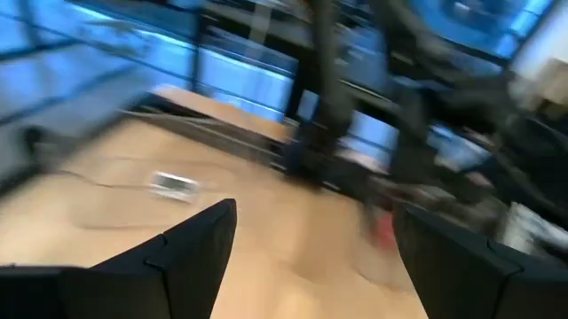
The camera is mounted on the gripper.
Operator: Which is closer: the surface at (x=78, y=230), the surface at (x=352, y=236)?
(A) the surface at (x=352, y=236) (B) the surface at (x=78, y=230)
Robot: B
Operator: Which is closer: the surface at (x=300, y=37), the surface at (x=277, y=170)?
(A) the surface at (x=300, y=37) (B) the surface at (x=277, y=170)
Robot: B
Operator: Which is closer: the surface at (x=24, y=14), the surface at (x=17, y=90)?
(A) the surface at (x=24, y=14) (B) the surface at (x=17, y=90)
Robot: B
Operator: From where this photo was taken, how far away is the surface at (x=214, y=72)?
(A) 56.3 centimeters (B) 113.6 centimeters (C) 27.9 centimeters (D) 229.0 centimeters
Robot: D
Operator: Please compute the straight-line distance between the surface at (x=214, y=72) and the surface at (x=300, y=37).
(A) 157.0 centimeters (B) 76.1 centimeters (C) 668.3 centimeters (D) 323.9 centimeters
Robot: A
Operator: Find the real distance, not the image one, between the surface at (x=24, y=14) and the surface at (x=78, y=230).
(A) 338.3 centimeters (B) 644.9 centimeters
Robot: A
